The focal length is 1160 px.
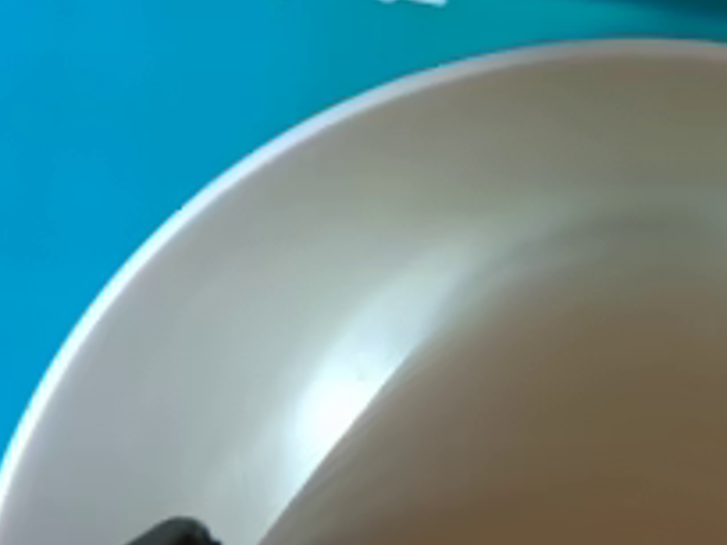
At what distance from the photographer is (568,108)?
10.7 cm

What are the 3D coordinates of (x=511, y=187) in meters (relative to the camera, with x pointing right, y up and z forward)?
(0.016, 0.009, 0.120)

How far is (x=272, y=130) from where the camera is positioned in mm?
153

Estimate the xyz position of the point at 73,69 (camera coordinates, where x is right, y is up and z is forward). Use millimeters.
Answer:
(-37, 27, 161)

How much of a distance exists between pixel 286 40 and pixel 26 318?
50mm

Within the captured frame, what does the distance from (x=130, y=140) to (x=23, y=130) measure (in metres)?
0.015

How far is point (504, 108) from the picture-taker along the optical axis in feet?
0.352

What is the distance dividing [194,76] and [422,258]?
47 millimetres

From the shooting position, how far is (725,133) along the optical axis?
0.108m

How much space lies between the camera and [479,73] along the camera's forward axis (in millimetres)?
101

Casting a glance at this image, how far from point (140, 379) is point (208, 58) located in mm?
57

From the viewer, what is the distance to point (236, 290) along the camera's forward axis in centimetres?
11.3

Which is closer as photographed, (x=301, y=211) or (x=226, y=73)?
(x=301, y=211)

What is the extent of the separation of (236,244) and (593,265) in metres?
0.035

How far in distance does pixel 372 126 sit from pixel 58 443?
0.127 ft

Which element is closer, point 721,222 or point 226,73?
point 721,222

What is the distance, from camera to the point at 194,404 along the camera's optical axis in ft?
0.384

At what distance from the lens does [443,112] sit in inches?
4.16

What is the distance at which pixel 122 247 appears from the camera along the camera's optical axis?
0.161 metres

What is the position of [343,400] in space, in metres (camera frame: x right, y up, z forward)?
(-0.001, -0.013, 0.127)
